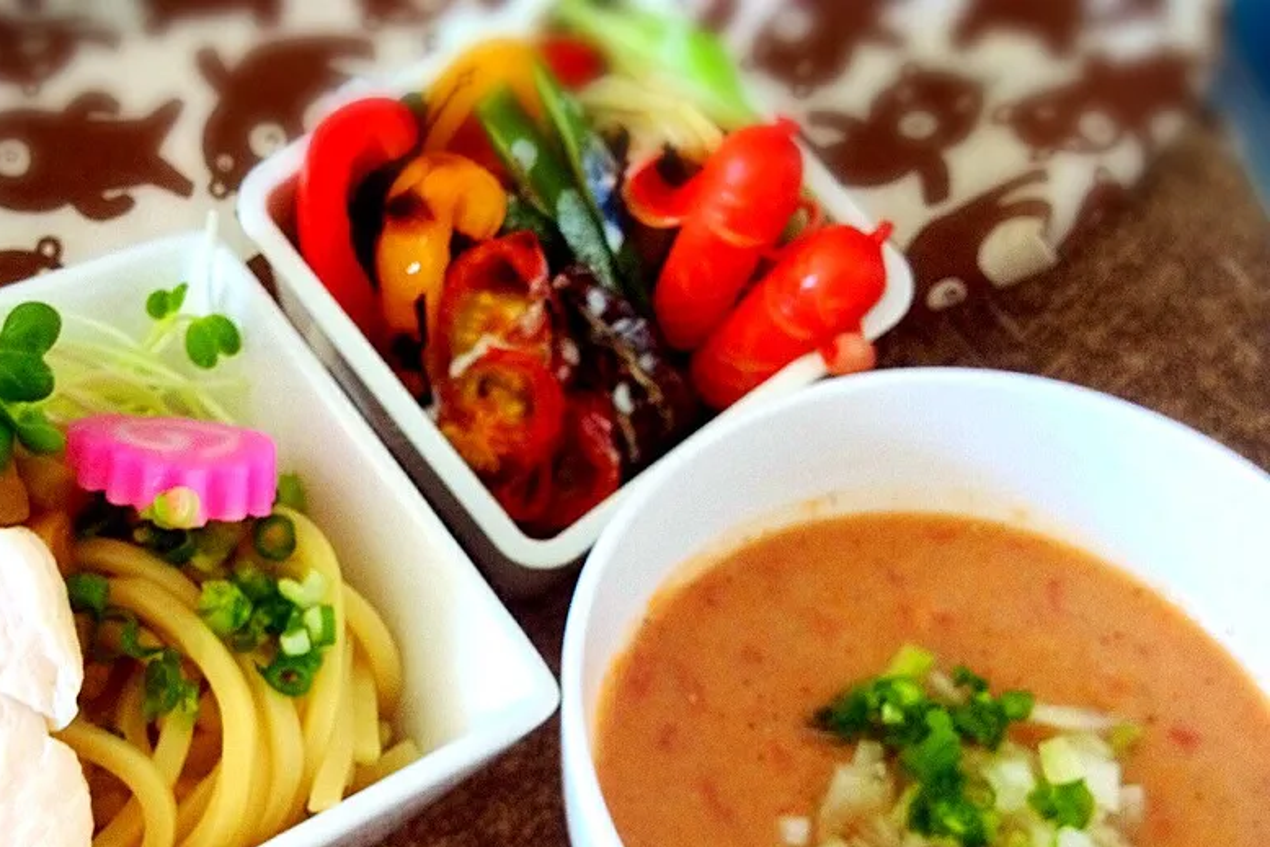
Prompt: Where along the depth axis is the roasted yellow bell pepper @ <430, 232>, counting from the camera?
(A) 11 in (B) 17 in
Response: B

Prompt: Checking: how far is the roasted red bell pepper @ <335, 190> from my camera right now?
(A) 8 in (B) 17 in
Response: B

